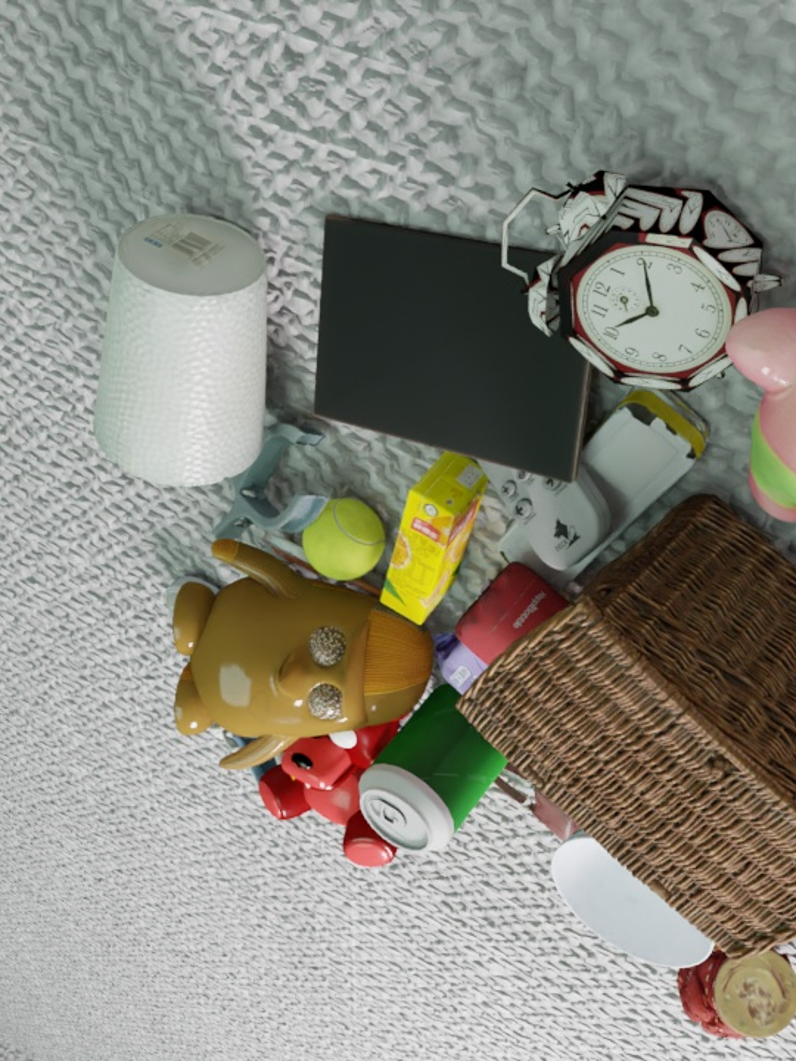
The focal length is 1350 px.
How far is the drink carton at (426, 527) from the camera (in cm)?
102.1
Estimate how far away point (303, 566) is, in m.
1.12
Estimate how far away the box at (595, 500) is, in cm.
92.3
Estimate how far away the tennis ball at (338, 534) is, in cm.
107.8
